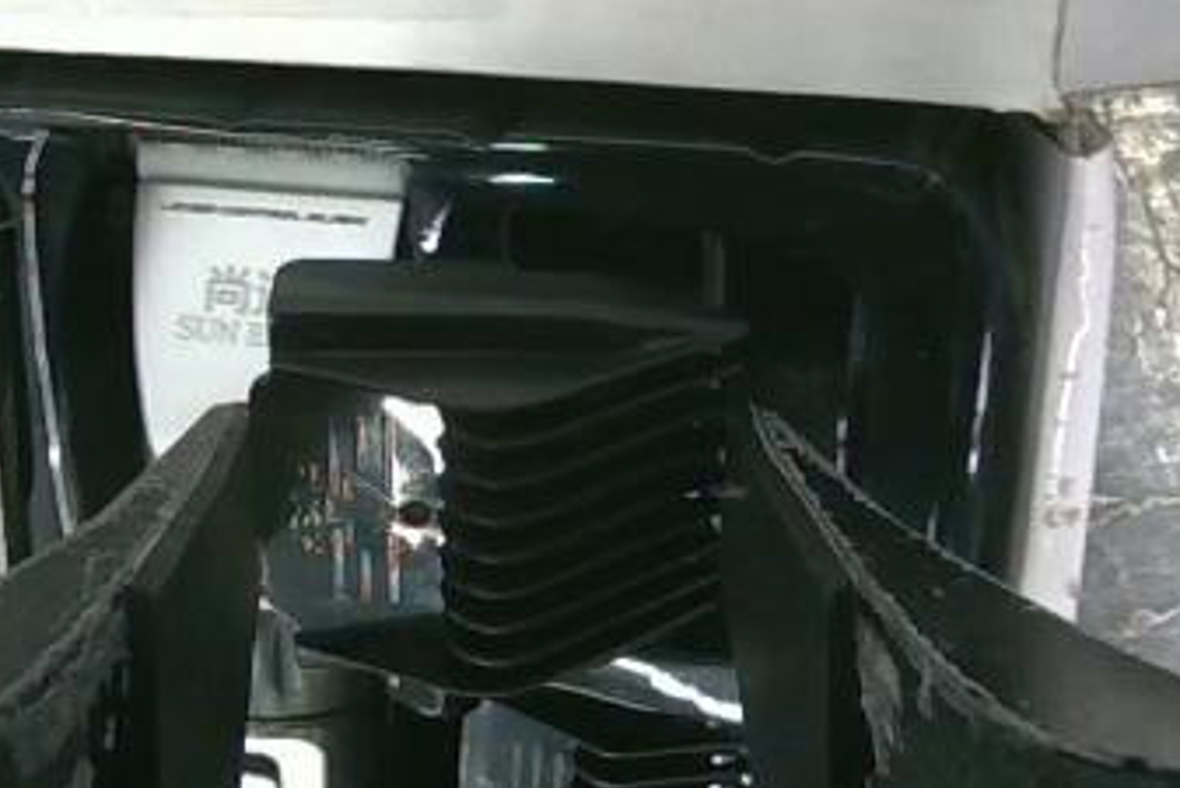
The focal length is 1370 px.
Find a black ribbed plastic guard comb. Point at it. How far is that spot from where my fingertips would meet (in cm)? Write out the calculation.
Where the fingertips would meet: pixel (501, 443), depth: about 14.9 cm
Black ribbed plastic guard comb: pixel (575, 386), depth: about 13.9 cm
Ahead = object depth - fingertip depth = 13.9 - 14.9 = -1.0 cm
Right of the fingertips: about 0.8 cm
Down from the fingertips: about -0.7 cm
Total distance = sqrt(ahead^2 + right^2 + down^2) = sqrt((-1.0)^2 + 0.8^2 + (-0.7)^2) = 1.5 cm
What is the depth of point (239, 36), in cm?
15.1
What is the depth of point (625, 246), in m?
0.17
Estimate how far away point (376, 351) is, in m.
0.14
